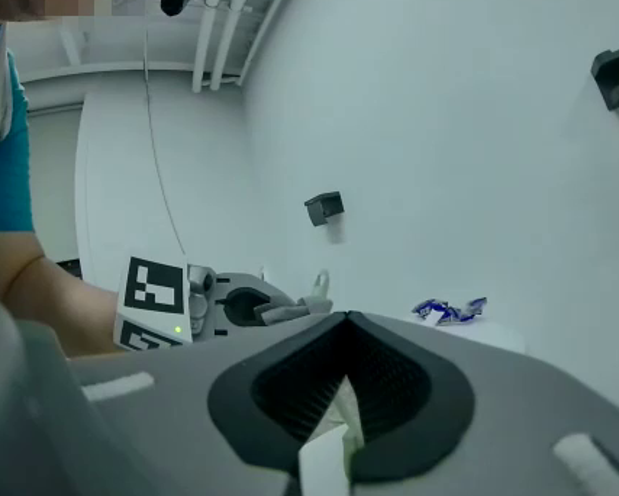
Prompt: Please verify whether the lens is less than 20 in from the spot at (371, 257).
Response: No

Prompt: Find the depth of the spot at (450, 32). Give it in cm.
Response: 34.9 cm, roughly.

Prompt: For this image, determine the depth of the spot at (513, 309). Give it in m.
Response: It's 0.450 m away.

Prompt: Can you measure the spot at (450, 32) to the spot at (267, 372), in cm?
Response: Looks like 80.1 cm.

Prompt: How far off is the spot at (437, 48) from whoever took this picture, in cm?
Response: Roughly 40.3 cm from the viewpoint.

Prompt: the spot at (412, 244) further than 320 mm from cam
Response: Yes

